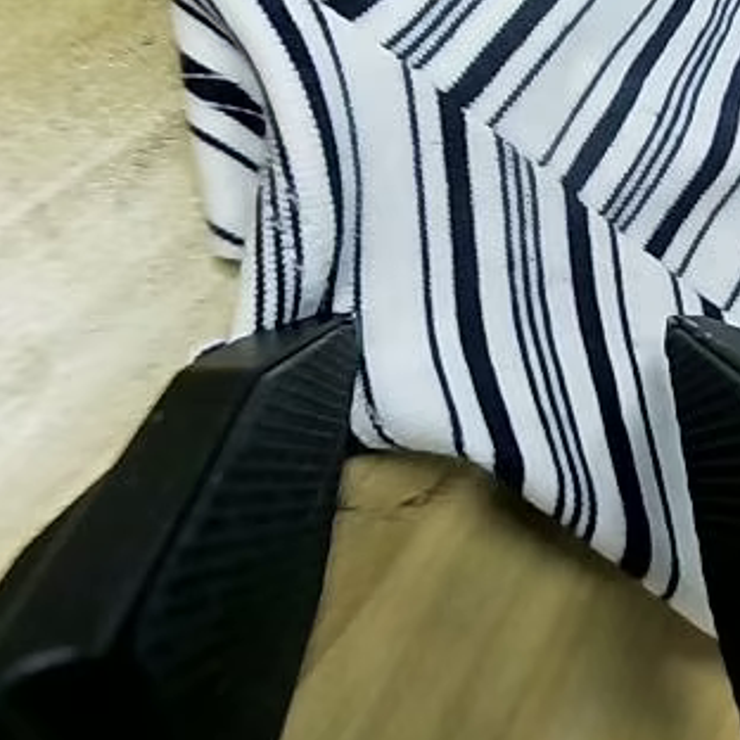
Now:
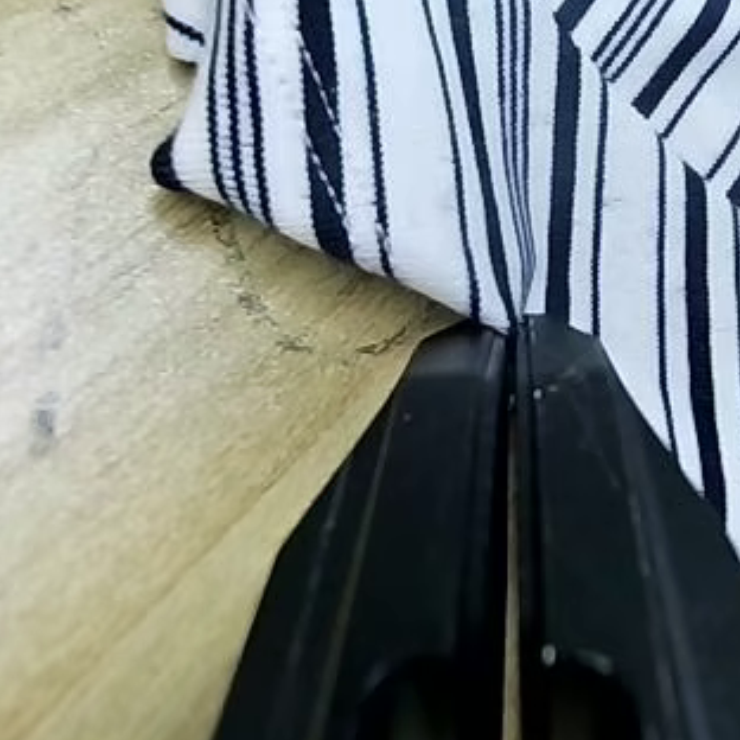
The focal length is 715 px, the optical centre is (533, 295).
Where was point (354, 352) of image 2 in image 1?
[397, 507]
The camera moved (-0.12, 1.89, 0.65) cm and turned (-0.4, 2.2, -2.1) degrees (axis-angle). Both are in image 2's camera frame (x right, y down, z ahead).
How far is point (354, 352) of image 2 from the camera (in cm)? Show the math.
Same point in image 1: (397, 507)
Lens distortion: small
Corrected for the turn = (397, 507) rotated by (0.4, -2.2, 2.1) degrees = (361, 498)
Shift in y = 498 - 352 = 146 px
Pixels from centre = 498 - 295 = 203 px
Depth = (focal length · move down - pixels from centre · move ahead) / shift = (715 · 1.89 - 203 · 0.65) / 146 = (1351.35 - 131.95) / 146 = 1219.4 / 146 = 8.4 cm
